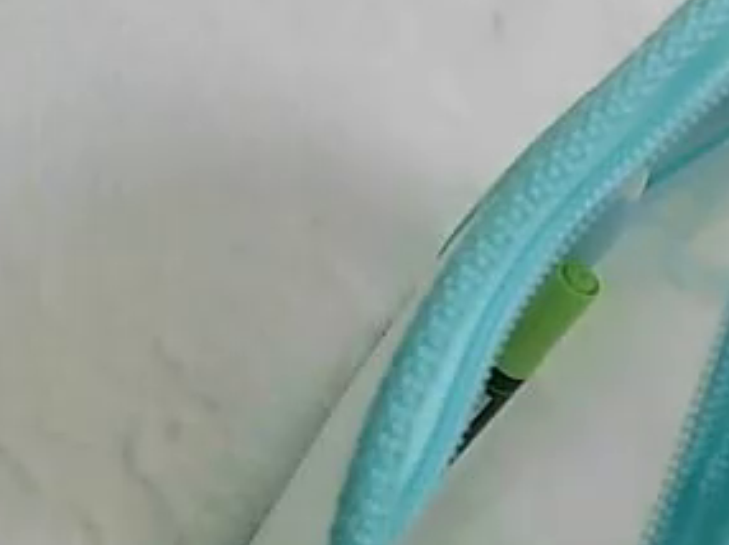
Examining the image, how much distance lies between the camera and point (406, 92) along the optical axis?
0.345 m

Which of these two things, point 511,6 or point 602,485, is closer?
point 602,485

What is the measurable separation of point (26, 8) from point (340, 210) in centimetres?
11.9

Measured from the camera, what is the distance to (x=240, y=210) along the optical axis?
338 mm

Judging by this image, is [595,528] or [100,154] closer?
[595,528]

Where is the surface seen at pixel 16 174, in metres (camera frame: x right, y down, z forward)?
(-0.103, -0.029, 0.349)

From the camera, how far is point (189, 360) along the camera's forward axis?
0.325 m

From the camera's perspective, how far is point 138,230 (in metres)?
0.339

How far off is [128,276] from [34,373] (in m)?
0.038

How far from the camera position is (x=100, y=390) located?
32.4 centimetres

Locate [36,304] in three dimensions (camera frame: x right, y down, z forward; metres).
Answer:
(-0.094, 0.009, 0.335)

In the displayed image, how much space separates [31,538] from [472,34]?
0.631 ft

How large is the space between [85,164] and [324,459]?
11.5cm

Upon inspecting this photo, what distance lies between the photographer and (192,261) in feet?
1.097

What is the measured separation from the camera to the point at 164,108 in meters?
0.351

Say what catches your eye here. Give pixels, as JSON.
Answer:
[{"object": "green-capped pen", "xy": [544, 314]}]

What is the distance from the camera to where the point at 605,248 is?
324 millimetres
